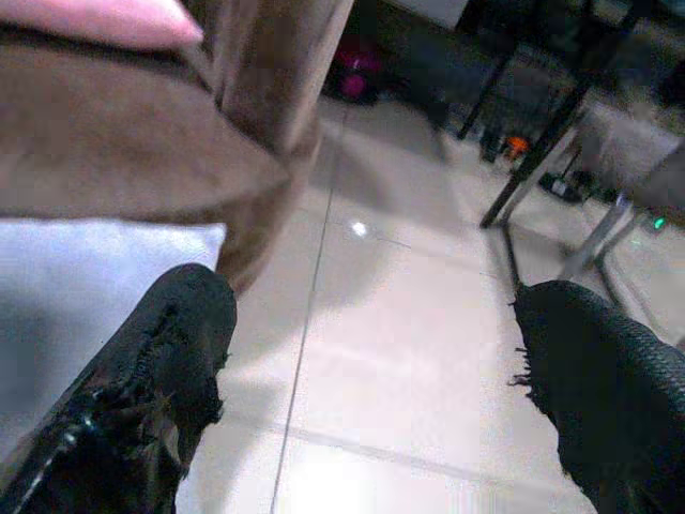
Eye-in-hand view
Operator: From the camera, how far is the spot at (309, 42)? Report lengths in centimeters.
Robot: 47.8cm
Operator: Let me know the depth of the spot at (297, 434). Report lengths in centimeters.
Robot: 69.5cm
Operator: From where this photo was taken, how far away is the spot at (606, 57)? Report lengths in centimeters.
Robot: 101.6cm
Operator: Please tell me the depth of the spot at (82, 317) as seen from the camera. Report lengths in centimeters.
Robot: 35.5cm
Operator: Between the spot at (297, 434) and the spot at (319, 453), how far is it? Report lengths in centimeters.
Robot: 4.6cm
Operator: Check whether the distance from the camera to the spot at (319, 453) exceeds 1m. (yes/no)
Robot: no
